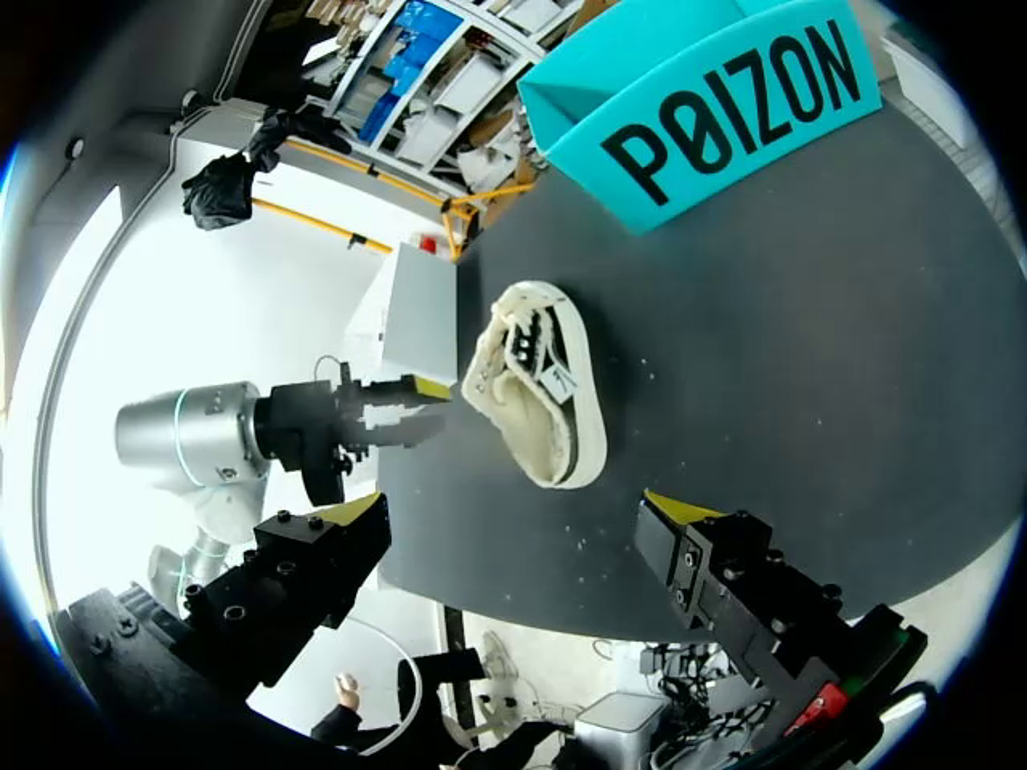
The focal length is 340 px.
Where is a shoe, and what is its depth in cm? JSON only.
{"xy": [530, 384], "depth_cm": 30.0}
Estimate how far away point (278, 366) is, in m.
1.42
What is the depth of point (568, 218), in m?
0.45
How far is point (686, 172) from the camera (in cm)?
25.1
